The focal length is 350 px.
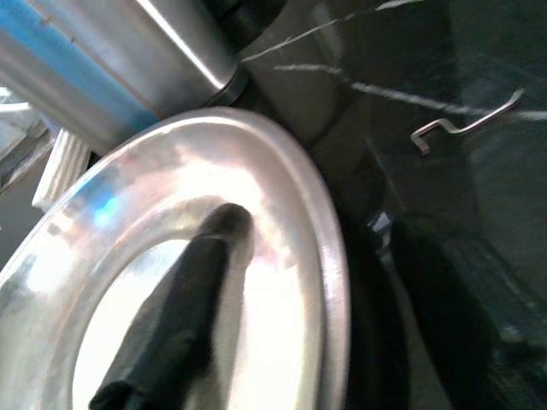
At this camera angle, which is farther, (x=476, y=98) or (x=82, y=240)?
(x=82, y=240)

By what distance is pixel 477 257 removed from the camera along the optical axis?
66 mm

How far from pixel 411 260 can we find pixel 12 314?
18.8cm

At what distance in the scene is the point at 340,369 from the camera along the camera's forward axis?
68mm

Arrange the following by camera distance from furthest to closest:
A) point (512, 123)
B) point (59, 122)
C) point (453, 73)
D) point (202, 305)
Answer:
point (59, 122), point (453, 73), point (512, 123), point (202, 305)

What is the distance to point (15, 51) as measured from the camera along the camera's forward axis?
169 millimetres

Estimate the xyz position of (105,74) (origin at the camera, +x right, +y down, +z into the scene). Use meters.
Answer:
(-0.091, -0.070, 0.186)

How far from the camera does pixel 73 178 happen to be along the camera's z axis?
0.259 meters

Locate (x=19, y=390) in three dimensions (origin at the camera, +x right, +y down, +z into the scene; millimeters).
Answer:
(-114, 86, 154)

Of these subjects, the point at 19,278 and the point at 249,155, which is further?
the point at 19,278

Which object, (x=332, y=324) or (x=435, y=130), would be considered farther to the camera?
(x=435, y=130)

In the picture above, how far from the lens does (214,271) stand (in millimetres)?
71

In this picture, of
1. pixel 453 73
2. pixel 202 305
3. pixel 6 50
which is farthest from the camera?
pixel 6 50

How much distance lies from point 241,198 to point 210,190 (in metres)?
0.023

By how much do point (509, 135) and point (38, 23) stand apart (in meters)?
0.206

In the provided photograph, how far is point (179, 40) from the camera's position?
0.189 metres

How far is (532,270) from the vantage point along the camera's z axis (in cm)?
8.4

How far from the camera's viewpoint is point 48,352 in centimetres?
16.8

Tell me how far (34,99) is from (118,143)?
0.049 meters

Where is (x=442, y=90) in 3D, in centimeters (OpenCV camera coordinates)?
(6.9, -4.4, 13.4)

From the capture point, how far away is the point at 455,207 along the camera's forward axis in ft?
0.351

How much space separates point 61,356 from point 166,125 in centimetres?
12.5

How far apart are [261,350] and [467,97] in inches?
4.68
